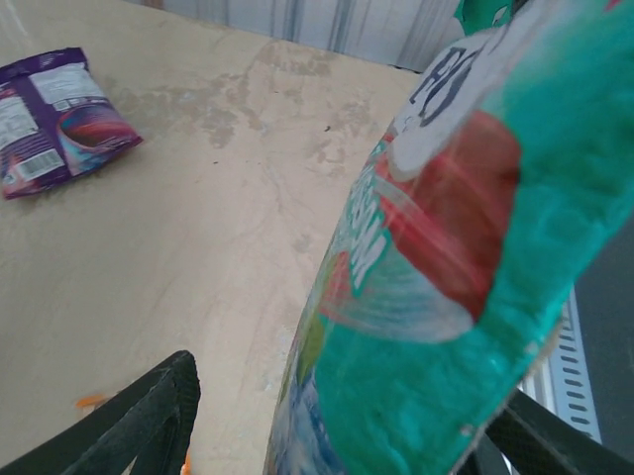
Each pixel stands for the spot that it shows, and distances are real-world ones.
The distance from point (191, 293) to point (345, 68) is 37.9 centimetres.
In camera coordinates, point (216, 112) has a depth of 46.3 centimetres.
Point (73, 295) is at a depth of 33.3 centimetres.
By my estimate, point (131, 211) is 38.1 centimetres from the camera.
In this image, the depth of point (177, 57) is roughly 49.9 centimetres.
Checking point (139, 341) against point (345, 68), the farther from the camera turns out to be point (345, 68).
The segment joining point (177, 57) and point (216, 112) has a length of 10.8 centimetres.
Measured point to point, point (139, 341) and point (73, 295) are 7.3 centimetres apart.
